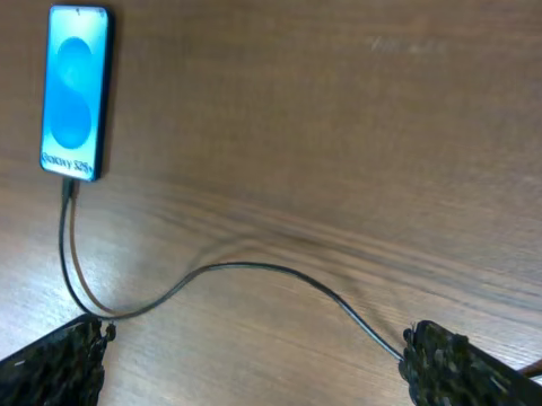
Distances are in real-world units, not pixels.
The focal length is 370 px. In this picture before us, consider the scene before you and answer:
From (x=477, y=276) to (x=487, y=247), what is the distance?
2.2cm

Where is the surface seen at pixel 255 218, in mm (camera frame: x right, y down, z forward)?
(-13, 13, 303)

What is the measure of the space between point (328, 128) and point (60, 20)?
0.275m

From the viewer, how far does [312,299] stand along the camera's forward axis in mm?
295

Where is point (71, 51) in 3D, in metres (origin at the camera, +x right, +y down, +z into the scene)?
(-0.187, -0.143, 0.336)

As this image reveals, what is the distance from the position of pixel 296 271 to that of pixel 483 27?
0.701 ft

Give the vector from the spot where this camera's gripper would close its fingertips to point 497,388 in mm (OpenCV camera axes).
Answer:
(41, -3, -32)

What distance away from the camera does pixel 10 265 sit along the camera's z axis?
0.407m

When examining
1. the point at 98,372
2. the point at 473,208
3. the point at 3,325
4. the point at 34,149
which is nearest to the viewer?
the point at 98,372

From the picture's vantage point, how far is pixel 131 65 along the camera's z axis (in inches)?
12.91

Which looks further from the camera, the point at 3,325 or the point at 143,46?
the point at 3,325

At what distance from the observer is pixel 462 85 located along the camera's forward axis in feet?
0.808

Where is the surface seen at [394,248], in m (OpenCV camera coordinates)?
(0.090, 0.033, 0.271)

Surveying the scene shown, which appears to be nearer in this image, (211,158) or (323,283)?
(323,283)

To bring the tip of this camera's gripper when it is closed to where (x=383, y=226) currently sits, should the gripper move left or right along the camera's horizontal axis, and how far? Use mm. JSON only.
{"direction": "right", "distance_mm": 85}

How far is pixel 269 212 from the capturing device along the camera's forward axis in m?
0.299

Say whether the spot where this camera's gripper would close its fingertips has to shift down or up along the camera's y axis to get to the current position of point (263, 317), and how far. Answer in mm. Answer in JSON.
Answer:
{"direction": "down", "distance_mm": 63}

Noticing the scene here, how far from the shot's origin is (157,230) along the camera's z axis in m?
0.336

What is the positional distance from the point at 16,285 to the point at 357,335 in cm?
37.9

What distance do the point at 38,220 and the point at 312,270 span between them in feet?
0.982

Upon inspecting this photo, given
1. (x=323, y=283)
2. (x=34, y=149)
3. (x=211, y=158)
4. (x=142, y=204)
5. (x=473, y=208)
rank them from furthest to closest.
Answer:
(x=34, y=149), (x=142, y=204), (x=211, y=158), (x=323, y=283), (x=473, y=208)

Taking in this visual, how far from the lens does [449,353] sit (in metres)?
0.077

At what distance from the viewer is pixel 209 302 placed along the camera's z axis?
0.326 metres

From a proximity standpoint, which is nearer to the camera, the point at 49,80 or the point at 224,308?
the point at 224,308

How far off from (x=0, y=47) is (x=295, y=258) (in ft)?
1.256

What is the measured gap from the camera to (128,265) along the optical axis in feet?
1.153

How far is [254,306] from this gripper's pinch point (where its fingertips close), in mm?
223
